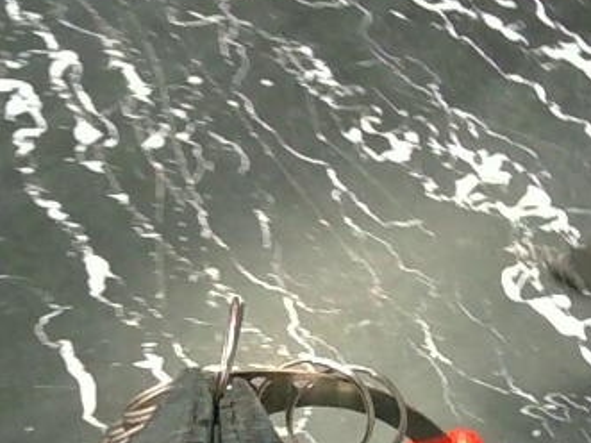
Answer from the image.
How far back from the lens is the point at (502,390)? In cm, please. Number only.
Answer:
37.7
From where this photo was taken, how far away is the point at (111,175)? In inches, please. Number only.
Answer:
18.8
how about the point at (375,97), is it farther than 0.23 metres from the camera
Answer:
Yes
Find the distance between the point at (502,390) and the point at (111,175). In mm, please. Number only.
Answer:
262
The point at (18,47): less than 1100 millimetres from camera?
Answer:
Yes
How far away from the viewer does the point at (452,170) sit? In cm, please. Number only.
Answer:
45.7
